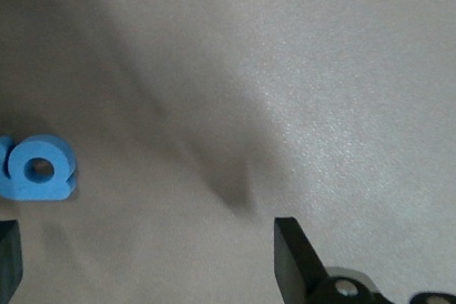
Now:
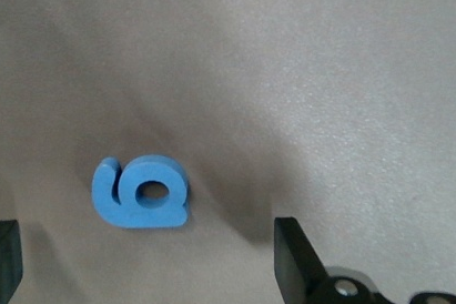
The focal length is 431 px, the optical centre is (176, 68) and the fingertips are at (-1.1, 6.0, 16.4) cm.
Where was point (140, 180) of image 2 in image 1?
[27, 157]
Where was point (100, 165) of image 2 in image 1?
out of view
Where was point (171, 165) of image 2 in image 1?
[56, 144]
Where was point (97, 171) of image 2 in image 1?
out of view
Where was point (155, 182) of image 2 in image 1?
[41, 159]
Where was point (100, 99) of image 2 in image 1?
[13, 82]
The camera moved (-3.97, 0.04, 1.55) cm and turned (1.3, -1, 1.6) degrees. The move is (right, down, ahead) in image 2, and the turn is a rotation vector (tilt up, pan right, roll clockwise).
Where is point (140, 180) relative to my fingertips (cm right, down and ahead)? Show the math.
In image 1: (27, 157)
Lens distortion: small
Corrected for the turn = (27, 157) rotated by (-1.3, 1, -1.6) degrees = (37, 171)
Parallax in x = 37 − 140 = -103 px
Pixels from centre = 37 − 176 = -139 px
Depth = (focal length × move right − pixels from centre × move ahead) ÷ parallax = (431 × (-3.97) − (-139) × 1.55) ÷ (-103) = (-1711.07 − (-215.45)) ÷ (-103) = -1495.62 ÷ (-103) = 14.5 cm
Right of the camera = (x − centre x) × depth ÷ focal length = (140 − 176) × 14.5 ÷ 431 = -1.2 cm
Down from the camera = (y − centre y) × depth ÷ focal length = (180 − 68) × 14.5 ÷ 431 = 3.8 cm
Offset = (right, down, depth) − fingertips = (-1.2, 3.8, 14.5) − (-1.1, 6.0, 16.4) = (-0.1, -2.2, -1.9) cm
Between the fingers? no
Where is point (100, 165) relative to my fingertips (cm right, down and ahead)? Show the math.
In image 1: out of view, so can't triangulate
Estimated depth ≈ 14.7 cm
Right of the camera = (x − centre x) × depth ÷ focal length = (100 − 176) × 14.7 ÷ 431 = -2.6 cm
Down from the camera = (y − centre y) × depth ÷ focal length = (165 − 68) × 14.7 ÷ 431 = 3.3 cm
Offset = (right, down, depth) − fingertips = (-2.6, 3.3, 14.7) − (-1.1, 6.0, 16.4) = (-1.5, -2.7, -1.7) cm
Between the fingers? no
